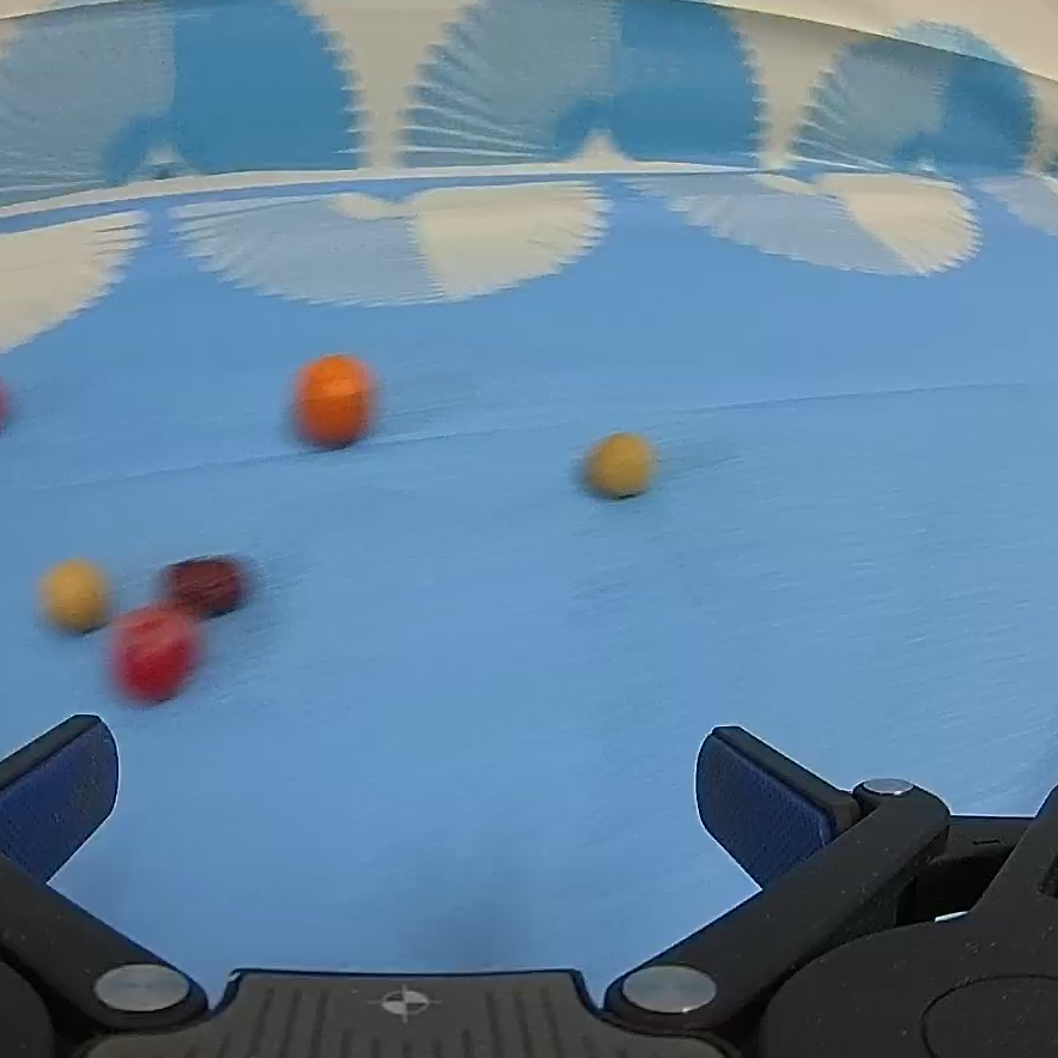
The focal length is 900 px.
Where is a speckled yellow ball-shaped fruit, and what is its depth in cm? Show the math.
Pixel: (72, 594)
Edge pixels: (73, 559), (73, 632)
Apparent size = 632 - 559 = 73 px
Real size ≈ 2.6 cm
Depth = focal length * real size / apparent size = 900 * 2.6 / 73 = 32.1 cm
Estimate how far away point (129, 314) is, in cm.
46.9
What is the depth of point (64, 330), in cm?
46.4
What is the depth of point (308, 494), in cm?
35.5
